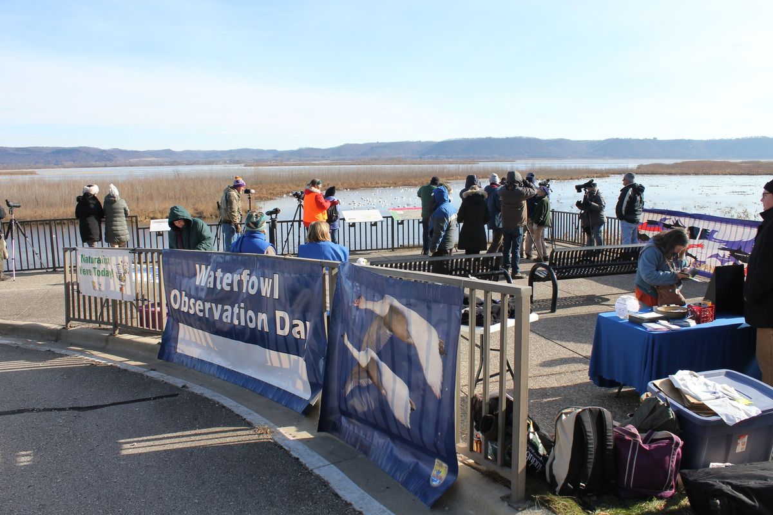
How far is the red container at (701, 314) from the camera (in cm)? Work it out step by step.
Edge pixels: (688, 314), (715, 314)
Physical size ≈ 23.1 cm
Size in pixels = 715 − 688 = 27 px
Focal length ≈ 600 px
Depth = focal length × physical size / size in pixels = 600 × 23.1 / 27 = 513.3 cm
